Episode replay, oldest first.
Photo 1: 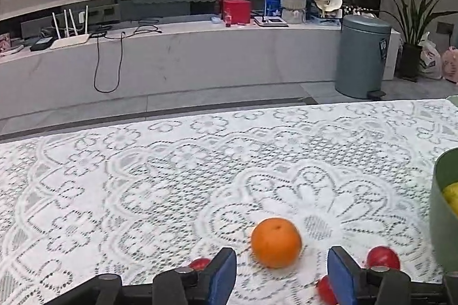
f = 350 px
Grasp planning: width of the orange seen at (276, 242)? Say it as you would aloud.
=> Forty-eight millimetres
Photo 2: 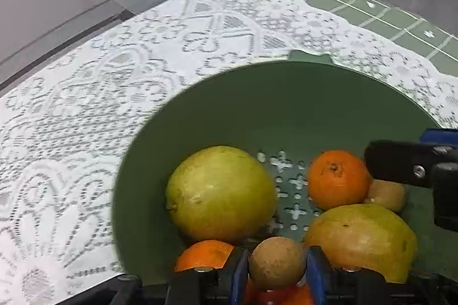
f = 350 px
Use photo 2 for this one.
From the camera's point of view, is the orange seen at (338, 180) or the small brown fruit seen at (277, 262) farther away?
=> The orange
